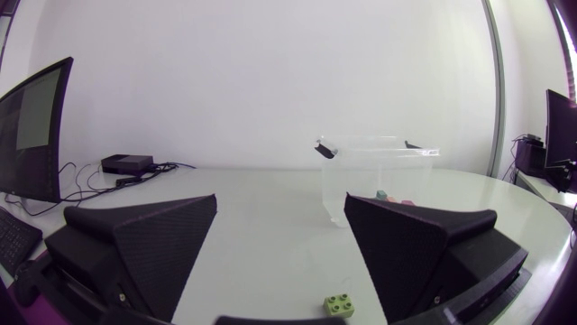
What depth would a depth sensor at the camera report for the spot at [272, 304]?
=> about 21.6 centimeters
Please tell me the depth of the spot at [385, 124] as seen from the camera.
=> about 79.4 centimeters
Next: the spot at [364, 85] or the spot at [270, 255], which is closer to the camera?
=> the spot at [270, 255]
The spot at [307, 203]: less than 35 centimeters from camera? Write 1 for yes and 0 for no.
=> 0
